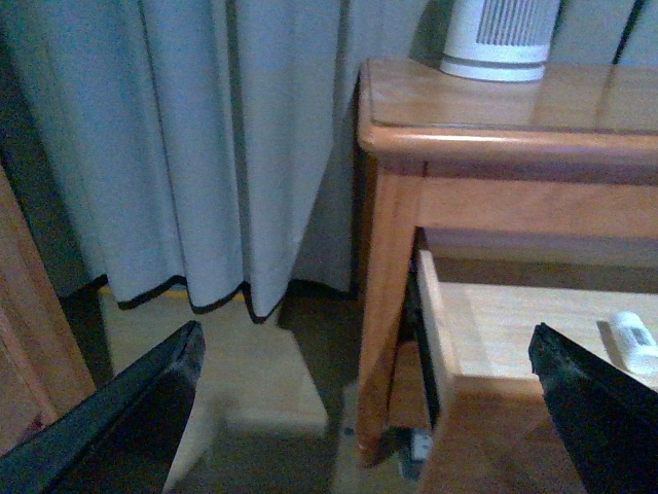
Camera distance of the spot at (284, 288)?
It's roughly 0.824 m from the lens.
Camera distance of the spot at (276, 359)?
It's roughly 0.786 m from the lens.
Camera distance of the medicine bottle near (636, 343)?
It's roughly 0.296 m from the lens.
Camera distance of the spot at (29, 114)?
It's roughly 0.702 m from the lens.
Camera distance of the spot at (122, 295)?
It's roughly 0.822 m from the lens.
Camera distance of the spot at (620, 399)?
It's roughly 0.074 m from the lens.
